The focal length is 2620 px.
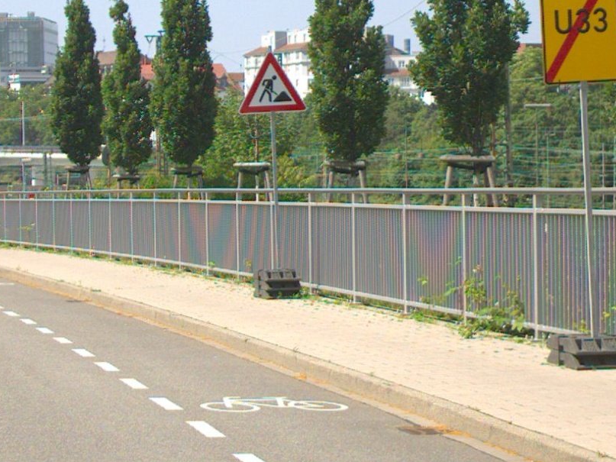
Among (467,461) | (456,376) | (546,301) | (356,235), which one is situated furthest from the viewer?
(356,235)

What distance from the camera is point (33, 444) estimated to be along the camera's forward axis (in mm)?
15242

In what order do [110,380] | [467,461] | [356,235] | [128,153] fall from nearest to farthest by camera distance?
[467,461] → [110,380] → [356,235] → [128,153]

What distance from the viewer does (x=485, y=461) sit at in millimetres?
14510

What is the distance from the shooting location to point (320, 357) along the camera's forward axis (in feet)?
71.0

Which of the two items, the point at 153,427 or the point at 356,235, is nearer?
the point at 153,427

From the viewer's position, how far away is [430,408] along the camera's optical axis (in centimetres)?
1755

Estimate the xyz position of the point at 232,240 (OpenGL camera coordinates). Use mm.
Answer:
(-1143, -142, -39558)

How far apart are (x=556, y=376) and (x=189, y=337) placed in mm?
8072

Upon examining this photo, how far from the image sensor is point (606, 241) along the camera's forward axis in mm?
21256

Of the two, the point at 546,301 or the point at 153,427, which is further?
the point at 546,301

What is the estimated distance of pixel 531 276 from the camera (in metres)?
23.4

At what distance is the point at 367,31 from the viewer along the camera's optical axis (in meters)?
37.7

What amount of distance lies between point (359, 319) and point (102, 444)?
36.0 ft

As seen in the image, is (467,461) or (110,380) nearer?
(467,461)

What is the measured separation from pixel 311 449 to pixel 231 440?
804 mm

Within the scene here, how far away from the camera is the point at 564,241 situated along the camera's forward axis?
73.2 ft

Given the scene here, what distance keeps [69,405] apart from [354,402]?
6.50ft

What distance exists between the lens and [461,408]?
1669 centimetres

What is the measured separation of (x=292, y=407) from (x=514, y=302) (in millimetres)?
6447

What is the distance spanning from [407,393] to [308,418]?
165 centimetres

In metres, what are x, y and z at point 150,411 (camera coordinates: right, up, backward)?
(-1.06, -1.20, -17.57)

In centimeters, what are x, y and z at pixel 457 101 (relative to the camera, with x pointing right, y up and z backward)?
(176, 152, -3092)
